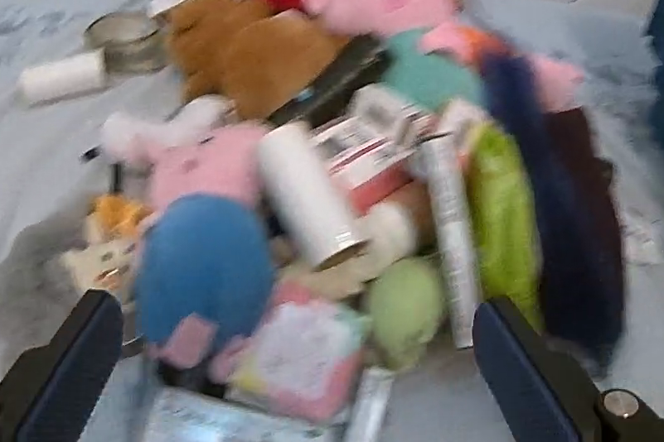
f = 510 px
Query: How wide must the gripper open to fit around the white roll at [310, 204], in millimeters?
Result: 42 millimeters
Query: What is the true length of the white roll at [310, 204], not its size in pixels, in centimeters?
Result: 10.1 centimeters
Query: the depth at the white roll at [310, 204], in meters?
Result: 0.334 meters
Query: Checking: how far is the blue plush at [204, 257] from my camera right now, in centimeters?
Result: 31.2 centimeters
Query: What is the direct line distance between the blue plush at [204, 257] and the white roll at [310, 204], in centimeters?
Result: 7.7 centimeters
